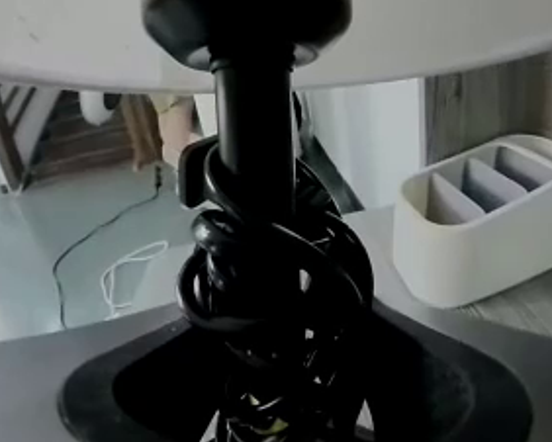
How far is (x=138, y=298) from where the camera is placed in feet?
1.066

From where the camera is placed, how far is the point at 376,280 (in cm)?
28.0

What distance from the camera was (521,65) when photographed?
20.8 centimetres

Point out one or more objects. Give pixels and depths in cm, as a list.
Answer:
- white organiser [492, 216]: 18.5 cm

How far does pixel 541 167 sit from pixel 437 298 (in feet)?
0.480

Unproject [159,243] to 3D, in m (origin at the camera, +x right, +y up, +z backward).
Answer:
(-0.501, -0.108, -1.274)

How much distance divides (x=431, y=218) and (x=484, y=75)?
0.495 ft

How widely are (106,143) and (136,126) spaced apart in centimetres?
52.2

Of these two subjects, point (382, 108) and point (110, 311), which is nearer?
point (382, 108)

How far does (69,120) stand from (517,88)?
3.495 metres

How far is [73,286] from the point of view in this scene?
1107 mm

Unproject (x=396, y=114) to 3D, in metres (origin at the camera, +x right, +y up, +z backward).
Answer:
(0.257, 0.221, -0.568)

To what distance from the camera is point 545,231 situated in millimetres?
196

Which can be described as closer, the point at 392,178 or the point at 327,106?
the point at 392,178

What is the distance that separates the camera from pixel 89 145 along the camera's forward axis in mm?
2512

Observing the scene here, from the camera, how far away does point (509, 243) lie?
0.644ft

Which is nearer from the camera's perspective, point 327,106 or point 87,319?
point 87,319

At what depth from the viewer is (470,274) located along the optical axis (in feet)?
0.687
